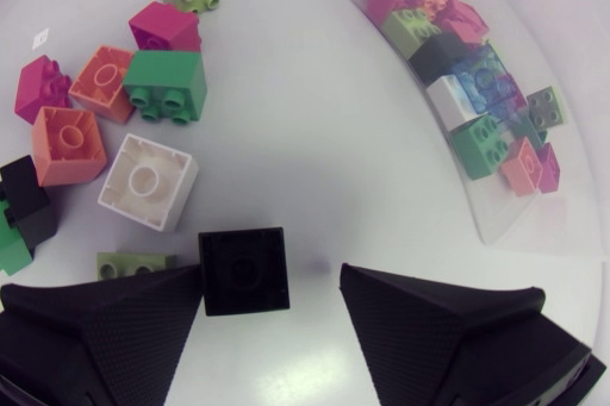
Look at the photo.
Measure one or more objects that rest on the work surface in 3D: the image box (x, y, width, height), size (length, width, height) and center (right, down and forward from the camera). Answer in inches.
white toy block: [98, 133, 101, 99]; [1.4, 1.3, 0.9]; [-2.5, -0.3, 4.0] in

